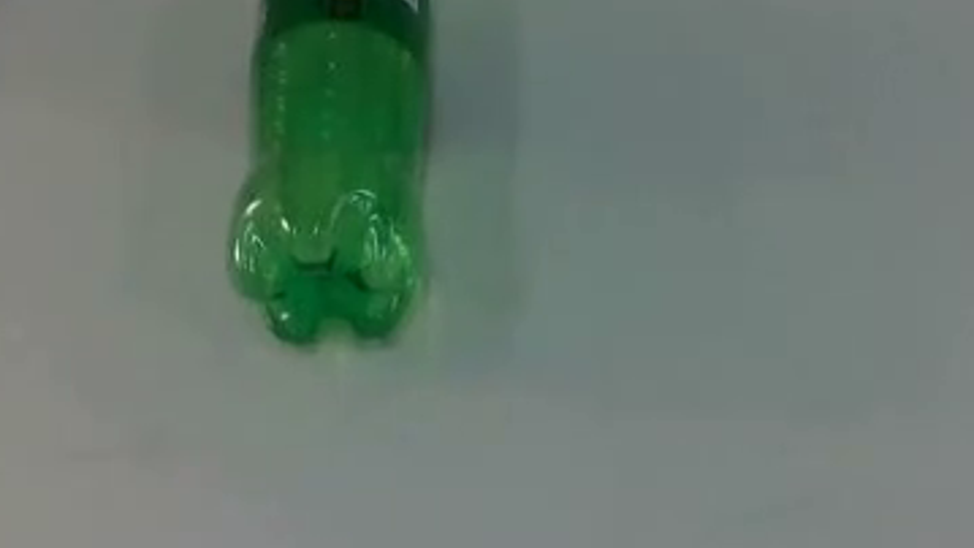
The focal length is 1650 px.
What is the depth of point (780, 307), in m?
0.54
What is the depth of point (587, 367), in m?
0.53
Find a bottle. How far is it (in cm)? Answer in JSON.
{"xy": [329, 221], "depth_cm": 50.3}
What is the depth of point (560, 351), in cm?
53.0
